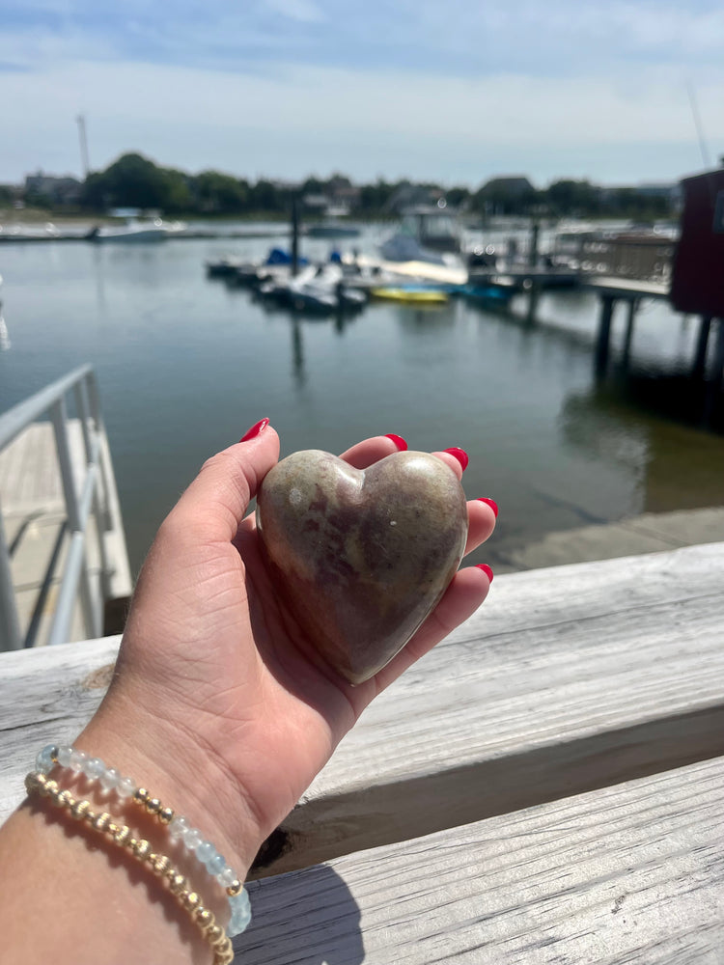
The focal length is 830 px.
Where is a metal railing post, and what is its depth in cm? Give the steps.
Pixel: (73, 512)
Opposite edges: (56, 402), (93, 636)
Apparent size = sqrt((93 - 56)^2 + (636 - 402)^2) = 237 px
True size ≈ 85.0 cm
Depth = focal length * true size / apparent size = 830 * 85.0 / 237 = 297.7 cm
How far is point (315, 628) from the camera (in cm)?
132.3
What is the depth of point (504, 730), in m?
1.37
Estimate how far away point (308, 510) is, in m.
1.32
